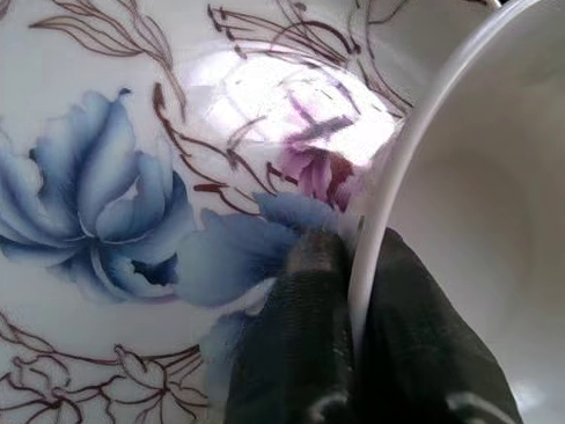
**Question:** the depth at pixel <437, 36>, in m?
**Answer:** 0.138 m.

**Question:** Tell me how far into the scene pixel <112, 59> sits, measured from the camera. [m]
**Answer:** 0.103 m.

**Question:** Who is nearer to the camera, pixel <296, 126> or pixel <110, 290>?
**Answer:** Pixel <110, 290>.

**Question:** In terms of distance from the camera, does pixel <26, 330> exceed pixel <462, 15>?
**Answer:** No.

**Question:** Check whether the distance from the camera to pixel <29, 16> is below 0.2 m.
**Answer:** Yes.

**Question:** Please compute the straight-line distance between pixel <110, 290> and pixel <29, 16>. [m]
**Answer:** 0.059 m.

